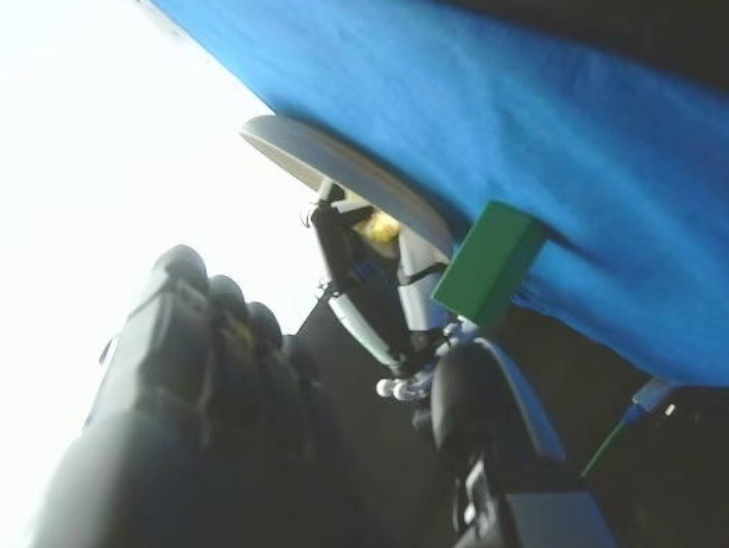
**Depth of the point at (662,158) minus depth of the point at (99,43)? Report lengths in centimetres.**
-29cm

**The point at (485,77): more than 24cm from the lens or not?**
nope

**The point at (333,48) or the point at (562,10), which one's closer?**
the point at (562,10)

